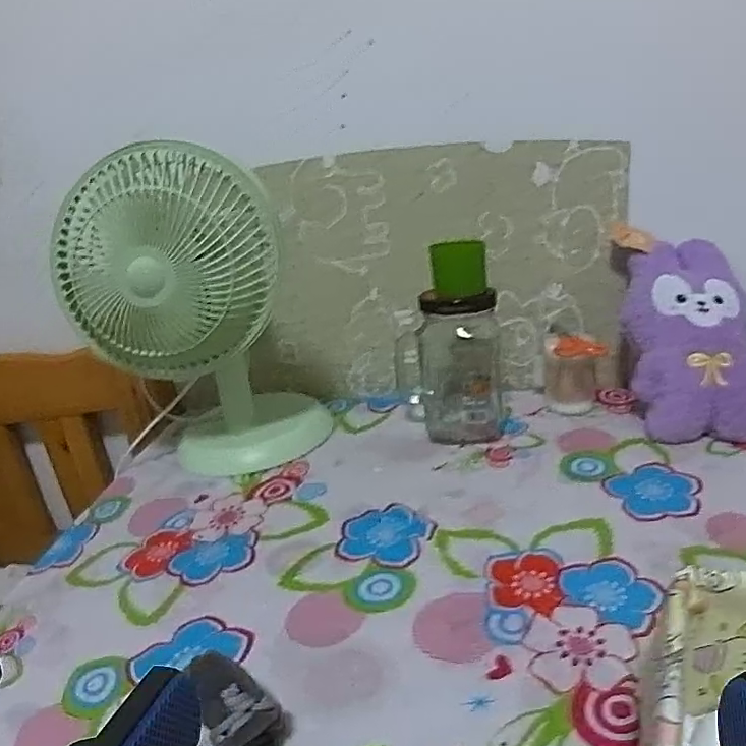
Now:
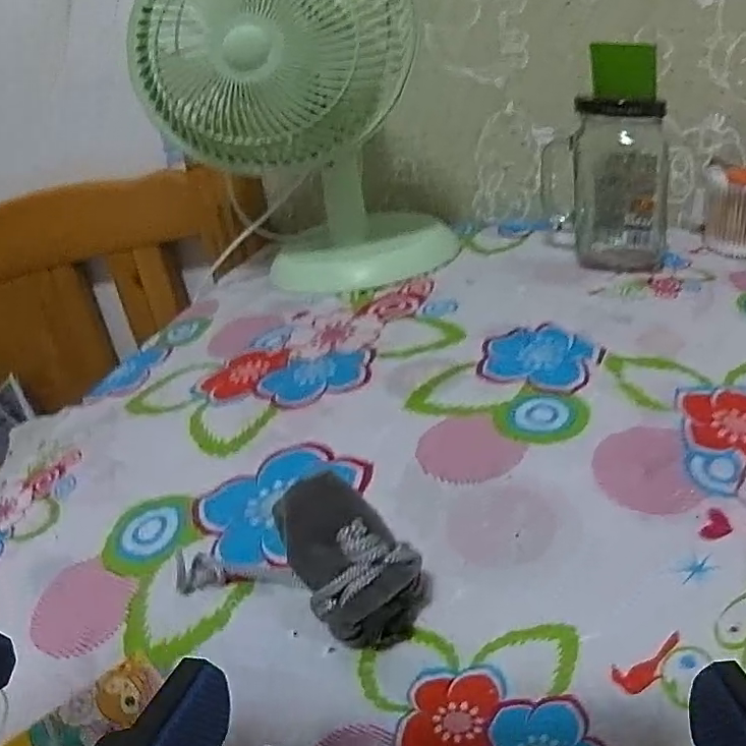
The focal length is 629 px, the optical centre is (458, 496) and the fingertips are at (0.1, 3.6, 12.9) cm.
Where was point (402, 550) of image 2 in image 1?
[266, 701]
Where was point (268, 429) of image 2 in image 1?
[178, 604]
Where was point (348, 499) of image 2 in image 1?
[228, 668]
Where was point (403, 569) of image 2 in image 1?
[266, 714]
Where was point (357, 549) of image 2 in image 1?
[235, 702]
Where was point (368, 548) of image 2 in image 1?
[241, 702]
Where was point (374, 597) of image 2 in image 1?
[248, 733]
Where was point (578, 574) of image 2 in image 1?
[395, 710]
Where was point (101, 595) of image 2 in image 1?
[62, 733]
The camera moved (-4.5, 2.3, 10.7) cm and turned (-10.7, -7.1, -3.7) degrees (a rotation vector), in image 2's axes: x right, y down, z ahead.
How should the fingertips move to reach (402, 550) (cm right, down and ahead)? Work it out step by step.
In image 1: (266, 701)
Lens distortion: too large to triangulate
Depth by eye ≈ 20.9 cm
Right of the camera = (x - centre x) * depth / focal length = (402 - 458) * 20.9 / 629 = -1.9 cm
Down from the camera = (y - centre y) * depth / focal length = (550 - 496) * 20.9 / 629 = 1.8 cm
Offset = (right, down, depth) - fingertips = (-1.9, 1.8, 20.9) - (0.1, 3.6, 12.9) = (-2.0, -1.8, 8.0) cm
Between the fingers? no
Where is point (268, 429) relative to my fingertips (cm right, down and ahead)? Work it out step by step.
In image 1: (178, 604)
Lens distortion: too large to triangulate
Depth by eye ≈ 33.4 cm
Right of the camera ≈ -10.5 cm
Down from the camera ≈ -3.7 cm
Offset = (right, down, depth) - fingertips = (-10.5, -3.7, 33.4) - (0.1, 3.6, 12.9) = (-10.6, -7.3, 20.5) cm
Between the fingers? no
